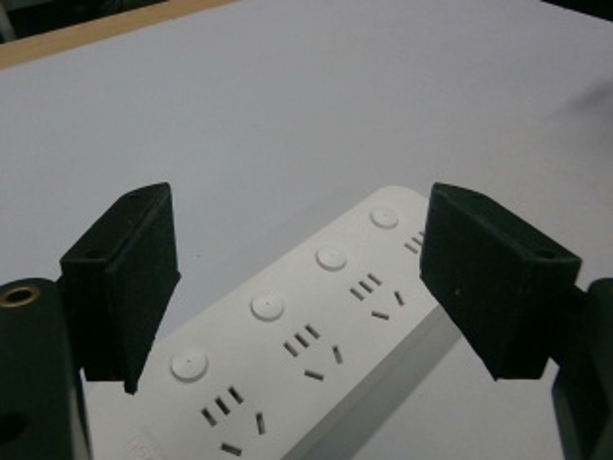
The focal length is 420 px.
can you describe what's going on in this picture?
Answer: a white power strip with a row of round buttons and several sockets lies on a pale, mostly bare surface. two dark gripper fingers reach in from the left and right sides. a light brown edge shows at the top left.
Please tell me whether pixel (213, 340) or pixel (533, 267) is farther from the camera.
Answer: pixel (213, 340)
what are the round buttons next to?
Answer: the round buttons are next to the sockets on the power strip.
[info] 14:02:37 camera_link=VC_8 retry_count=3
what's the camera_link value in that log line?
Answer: the camera_link value is VC_8.
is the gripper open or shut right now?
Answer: open
